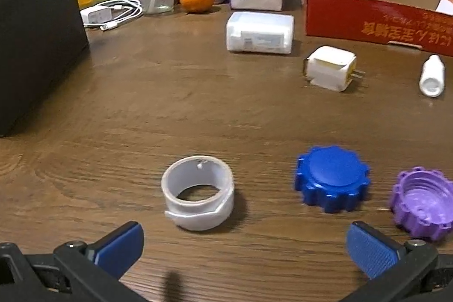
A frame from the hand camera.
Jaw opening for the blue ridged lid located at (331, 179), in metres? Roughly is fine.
0.05 metres
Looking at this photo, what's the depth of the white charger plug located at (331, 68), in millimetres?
318 millimetres
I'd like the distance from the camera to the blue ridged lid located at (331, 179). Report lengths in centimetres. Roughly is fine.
21 centimetres
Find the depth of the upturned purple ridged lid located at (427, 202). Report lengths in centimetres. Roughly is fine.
20 centimetres
